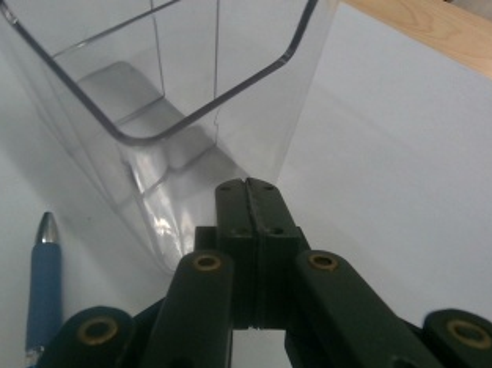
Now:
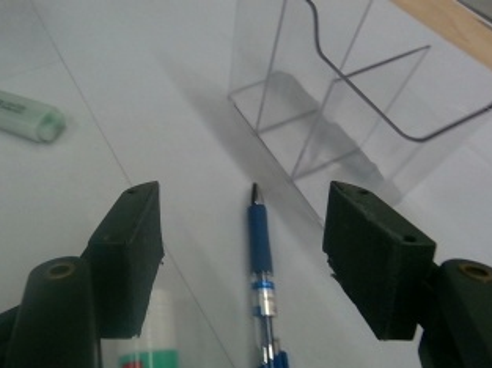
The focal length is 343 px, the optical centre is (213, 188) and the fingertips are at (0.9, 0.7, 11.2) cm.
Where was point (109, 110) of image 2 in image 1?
out of view
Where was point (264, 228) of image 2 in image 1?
[52, 276]
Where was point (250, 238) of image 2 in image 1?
[32, 298]
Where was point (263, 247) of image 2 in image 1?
[41, 308]
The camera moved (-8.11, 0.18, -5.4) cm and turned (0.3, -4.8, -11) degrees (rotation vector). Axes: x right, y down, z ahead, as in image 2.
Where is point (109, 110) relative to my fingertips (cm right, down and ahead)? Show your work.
In image 1: out of view, so can't triangulate
Depth by eye ≈ 23.8 cm
Right of the camera = (x − centre x) × depth ÷ focal length = (109 − 213) × 23.8 ÷ 343 = -7.2 cm
Down from the camera = (y − centre y) × depth ÷ focal length = (110 − 188) × 23.8 ÷ 343 = -5.4 cm
From the fingertips = (right, down, depth) − fingertips = (-7.2, -5.4, 23.8) − (0.9, 0.7, 11.2) = (-8.1, -6.1, 12.6) cm
Would closing now pinch that exact spot? no
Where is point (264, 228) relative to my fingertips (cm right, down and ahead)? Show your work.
In image 1: (52, 276)
Lens distortion: small
Without the rotation = (52, 276) rotated by (-0.3, 4.8, 11) degrees = (72, 246)
Shift in x = 72 − 264 = -192 px
Pixels from centre = 72 − 213 = -141 px
Depth = (focal length × move right − pixels from centre × move ahead) ÷ shift = (343 × (-8.11) − (-141) × (-5.4)) ÷ (-192) = (-2781.73 − 761.4) ÷ (-192) = -3543.13 ÷ (-192) = 18.5 cm
Right of the camera = (x − centre x) × depth ÷ focal length = (264 − 213) × 18.5 ÷ 343 = 2.8 cm
Down from the camera = (y − centre y) × depth ÷ focal length = (228 − 188) × 18.5 ÷ 343 = 2.2 cm
From the fingertips = (right, down, depth) − fingertips = (2.8, 2.2, 18.5) − (0.9, 0.7, 11.2) = (1.9, 1.5, 7.3) cm
Would closing now pinch that exact spot? no
